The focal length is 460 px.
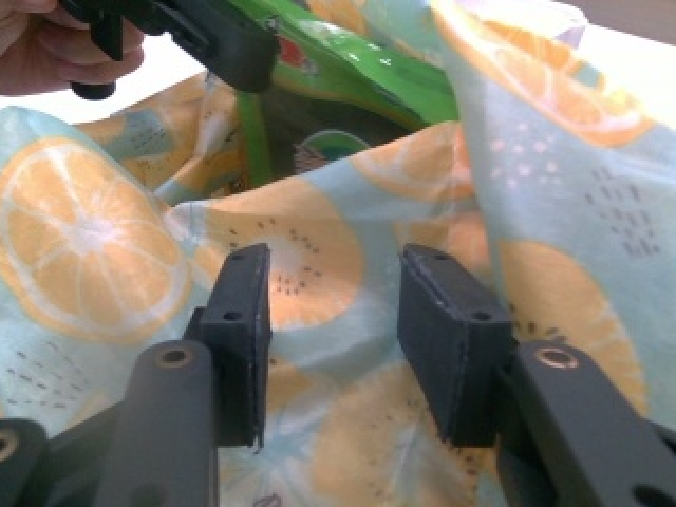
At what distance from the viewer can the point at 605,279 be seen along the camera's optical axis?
0.296 ft

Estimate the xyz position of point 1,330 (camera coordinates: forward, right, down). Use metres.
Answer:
(0.115, -0.091, 0.021)

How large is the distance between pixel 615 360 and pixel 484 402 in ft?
0.091

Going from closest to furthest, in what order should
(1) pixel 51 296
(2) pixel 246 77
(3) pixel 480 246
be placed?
1. (3) pixel 480 246
2. (1) pixel 51 296
3. (2) pixel 246 77

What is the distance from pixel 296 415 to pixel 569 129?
0.336 feet

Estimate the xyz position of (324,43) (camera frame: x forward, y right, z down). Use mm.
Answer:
(158, -5, -72)

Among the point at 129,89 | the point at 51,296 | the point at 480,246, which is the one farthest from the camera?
the point at 129,89

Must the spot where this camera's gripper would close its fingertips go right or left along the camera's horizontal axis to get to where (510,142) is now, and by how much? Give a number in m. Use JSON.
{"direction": "right", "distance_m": 0.036}

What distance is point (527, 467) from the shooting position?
7.0 cm

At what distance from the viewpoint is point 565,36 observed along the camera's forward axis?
0.389 metres

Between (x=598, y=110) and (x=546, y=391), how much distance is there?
0.064 metres

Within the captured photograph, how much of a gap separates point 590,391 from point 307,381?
82 millimetres

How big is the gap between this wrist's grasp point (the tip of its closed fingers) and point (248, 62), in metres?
0.084

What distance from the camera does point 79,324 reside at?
12.5cm

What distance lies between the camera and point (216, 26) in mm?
147

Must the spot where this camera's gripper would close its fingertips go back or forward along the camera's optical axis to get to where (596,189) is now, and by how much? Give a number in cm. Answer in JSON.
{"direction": "back", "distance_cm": 2.0}

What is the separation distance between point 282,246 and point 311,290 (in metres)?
0.016

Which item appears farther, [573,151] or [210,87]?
[210,87]

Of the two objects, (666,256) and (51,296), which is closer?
(666,256)

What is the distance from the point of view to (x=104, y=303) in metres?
0.129

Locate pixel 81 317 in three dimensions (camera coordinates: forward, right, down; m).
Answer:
(0.127, -0.075, 0.019)

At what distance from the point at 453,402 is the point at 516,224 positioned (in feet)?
0.120

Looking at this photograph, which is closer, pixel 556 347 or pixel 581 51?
pixel 556 347

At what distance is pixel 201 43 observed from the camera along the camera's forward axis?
15.2cm

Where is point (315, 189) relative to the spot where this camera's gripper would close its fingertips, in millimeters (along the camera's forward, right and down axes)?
(20, -5, -25)

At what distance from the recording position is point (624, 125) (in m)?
0.098

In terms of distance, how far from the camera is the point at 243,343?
7.2cm
